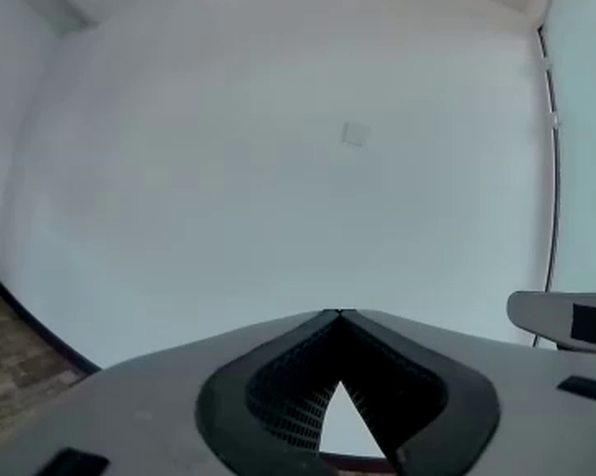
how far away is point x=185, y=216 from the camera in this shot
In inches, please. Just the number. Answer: 38.6
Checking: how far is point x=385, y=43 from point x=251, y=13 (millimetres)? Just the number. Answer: 676
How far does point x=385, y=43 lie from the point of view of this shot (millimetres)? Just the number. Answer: 825
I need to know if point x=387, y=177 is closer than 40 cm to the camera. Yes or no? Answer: No.
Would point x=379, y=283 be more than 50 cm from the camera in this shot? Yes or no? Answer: Yes.
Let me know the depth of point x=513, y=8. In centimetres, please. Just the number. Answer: 69.1
